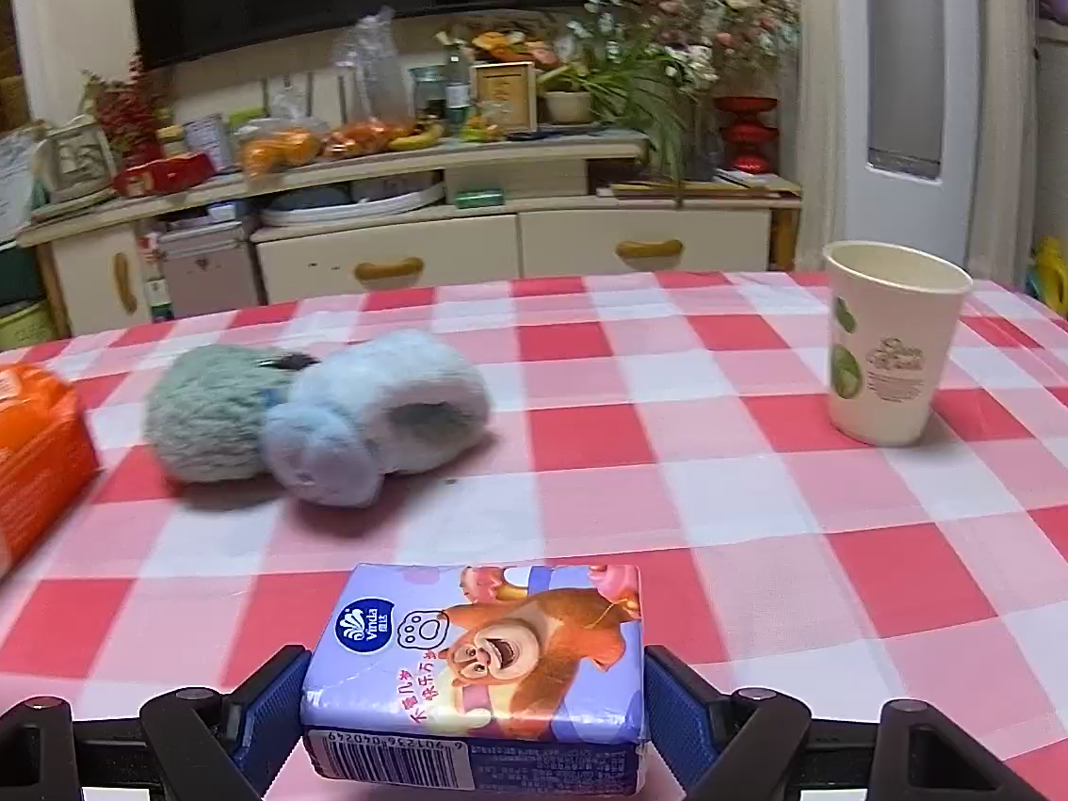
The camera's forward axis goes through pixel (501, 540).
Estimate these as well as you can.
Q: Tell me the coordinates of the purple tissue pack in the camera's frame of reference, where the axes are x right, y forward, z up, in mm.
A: [-3, 118, -33]
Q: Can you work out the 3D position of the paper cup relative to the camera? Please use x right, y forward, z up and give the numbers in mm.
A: [167, 239, 74]
